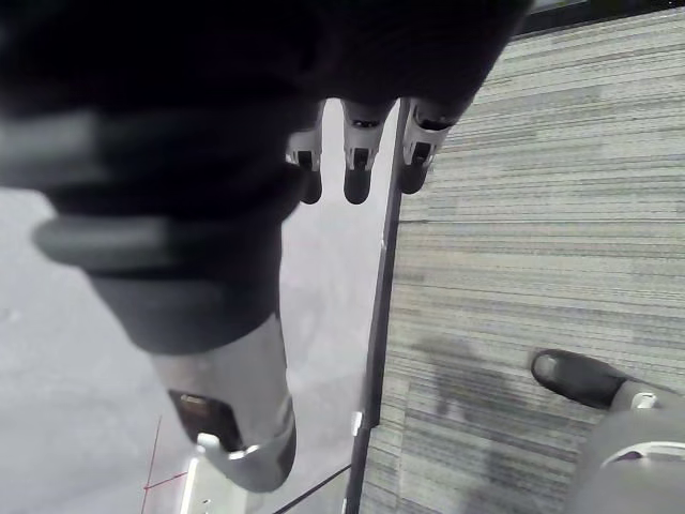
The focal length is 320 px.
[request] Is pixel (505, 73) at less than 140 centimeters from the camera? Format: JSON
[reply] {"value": true}
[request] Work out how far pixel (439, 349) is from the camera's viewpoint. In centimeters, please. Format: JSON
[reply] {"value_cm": 61.9}
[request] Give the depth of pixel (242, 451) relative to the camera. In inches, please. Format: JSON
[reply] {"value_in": 3.0}
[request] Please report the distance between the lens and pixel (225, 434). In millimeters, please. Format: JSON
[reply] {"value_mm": 75}
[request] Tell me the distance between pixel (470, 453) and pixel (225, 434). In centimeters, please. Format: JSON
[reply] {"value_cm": 61.6}
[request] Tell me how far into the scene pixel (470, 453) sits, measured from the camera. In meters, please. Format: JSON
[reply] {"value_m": 0.558}
